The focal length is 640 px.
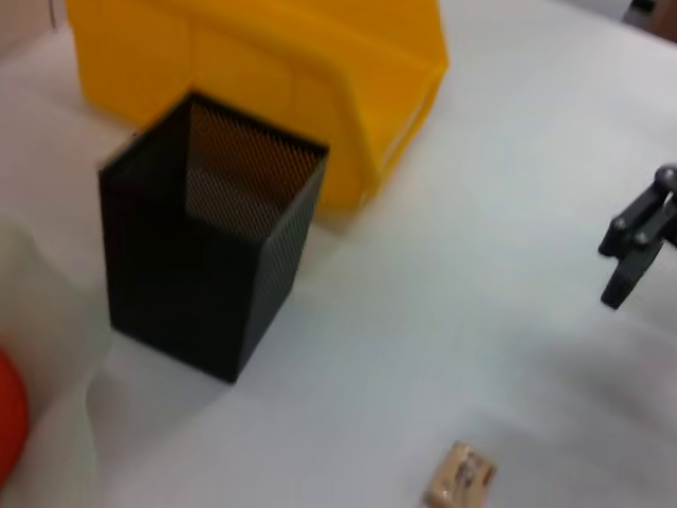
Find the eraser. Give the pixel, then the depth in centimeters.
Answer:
[462, 479], 29.9 centimeters

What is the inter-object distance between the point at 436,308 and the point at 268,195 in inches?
4.84

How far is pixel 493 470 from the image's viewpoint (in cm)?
30.7

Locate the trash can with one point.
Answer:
[266,74]

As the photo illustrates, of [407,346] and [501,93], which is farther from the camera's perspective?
[501,93]

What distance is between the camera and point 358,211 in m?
0.418

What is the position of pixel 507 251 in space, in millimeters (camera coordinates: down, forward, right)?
(-4, 419, 114)

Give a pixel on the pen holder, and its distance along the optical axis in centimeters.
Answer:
(202, 266), 26.3 centimeters

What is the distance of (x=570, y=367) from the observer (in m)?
0.367

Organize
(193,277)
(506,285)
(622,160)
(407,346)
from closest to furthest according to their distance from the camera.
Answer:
(193,277)
(407,346)
(506,285)
(622,160)

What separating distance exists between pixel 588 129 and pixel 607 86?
0.269 feet

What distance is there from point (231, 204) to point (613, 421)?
9.23 inches

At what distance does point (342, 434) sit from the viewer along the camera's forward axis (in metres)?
0.313

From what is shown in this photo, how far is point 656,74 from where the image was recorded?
0.615m

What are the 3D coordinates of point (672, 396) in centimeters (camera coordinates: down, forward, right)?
(7.9, 36.7, 19.2)

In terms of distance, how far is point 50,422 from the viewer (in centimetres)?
24.8

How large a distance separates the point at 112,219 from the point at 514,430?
222mm

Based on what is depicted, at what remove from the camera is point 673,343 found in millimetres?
394

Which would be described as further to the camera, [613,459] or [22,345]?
[613,459]

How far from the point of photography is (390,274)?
387 millimetres
